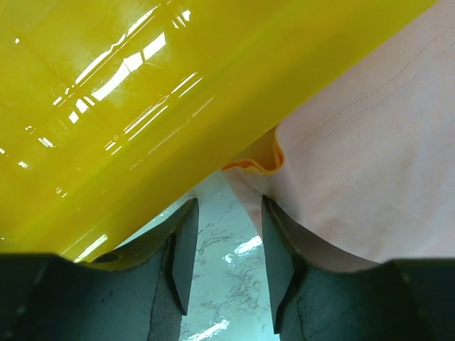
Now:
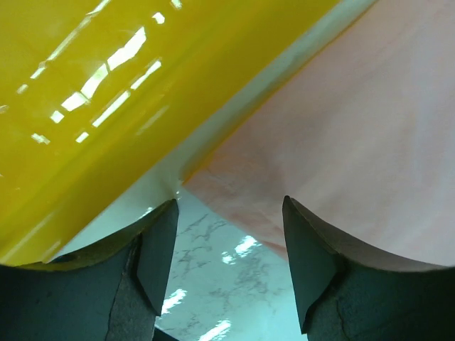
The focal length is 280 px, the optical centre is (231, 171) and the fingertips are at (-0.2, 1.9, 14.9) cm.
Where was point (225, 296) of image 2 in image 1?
[216, 308]
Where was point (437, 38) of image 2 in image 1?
[439, 77]
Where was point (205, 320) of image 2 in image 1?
[195, 329]
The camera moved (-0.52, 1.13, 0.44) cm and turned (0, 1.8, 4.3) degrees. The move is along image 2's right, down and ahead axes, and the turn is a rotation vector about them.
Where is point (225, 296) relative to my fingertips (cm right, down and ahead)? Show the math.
Same point in image 1: (216, 308)
Lens distortion: small
With the camera's turn undone = (216, 308) rotated by (0, -1.8, -4.3) degrees = (218, 309)
Disparity in y = 309 - 296 = 13 px
Pixels from centre = 309 - 171 = 138 px
Depth = (focal length * move down - pixels from centre * move ahead) / disparity = (280 * 1.13 - 138 * 0.44) / 13 = (316.4 - 60.72) / 13 = 255.68 / 13 = 19.7 cm
Right of the camera = (x - centre x) * depth / focal length = (225 - 231) * 19.7 / 280 = -0.4 cm
Down from the camera = (y - centre y) * depth / focal length = (296 - 171) * 19.7 / 280 = 8.8 cm
From the fingertips = (right, down, depth) - fingertips = (-0.4, 8.8, 19.7) - (-0.2, 1.9, 14.9) = (-0.2, 6.9, 4.8) cm
Between the fingers? no
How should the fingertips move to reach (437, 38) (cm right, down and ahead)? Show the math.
Same point in image 1: (439, 77)
Lens distortion: small
With the camera's turn undone = (439, 77) rotated by (0, -1.8, -4.3) degrees = (418, 64)
Disparity in y = 64 - 38 = 26 px
Pixels from centre = 64 - 171 = -107 px
Depth = (focal length * move down - pixels from centre * move ahead) / disparity = (280 * 1.13 - (-107) * 0.44) / 26 = (316.4 - (-47.08)) / 26 = 363.48 / 26 = 14.0 cm
Right of the camera ~ 10.5 cm
Down from the camera ~ -6.8 cm
From the fingertips = (right, down, depth) - fingertips = (10.5, -6.8, 14.0) - (-0.2, 1.9, 14.9) = (10.7, -8.7, -0.9) cm
Between the fingers? no
